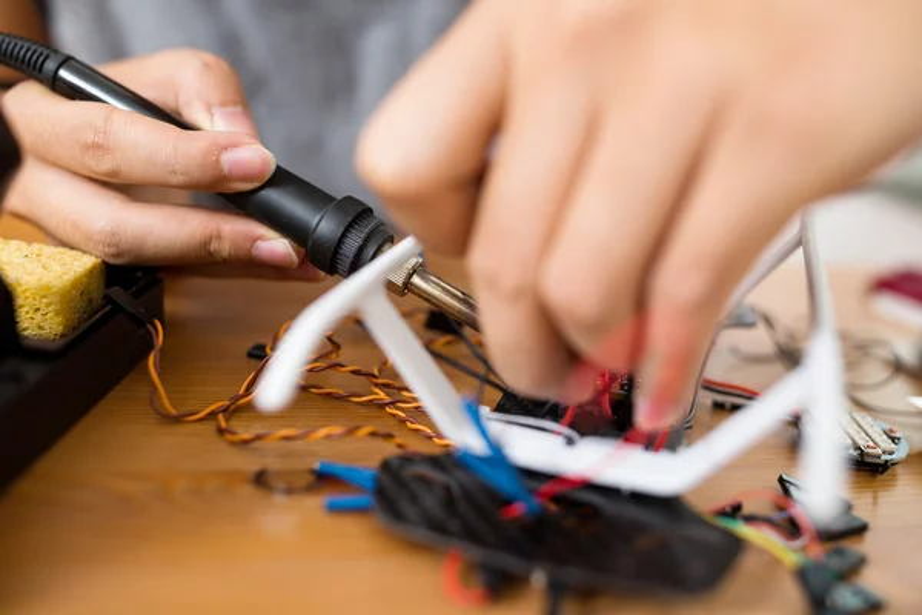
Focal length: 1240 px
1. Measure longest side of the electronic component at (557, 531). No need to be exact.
About 97 mm
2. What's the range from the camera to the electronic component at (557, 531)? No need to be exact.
About 333 mm
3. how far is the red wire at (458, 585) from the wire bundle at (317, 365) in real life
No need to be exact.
About 145 mm
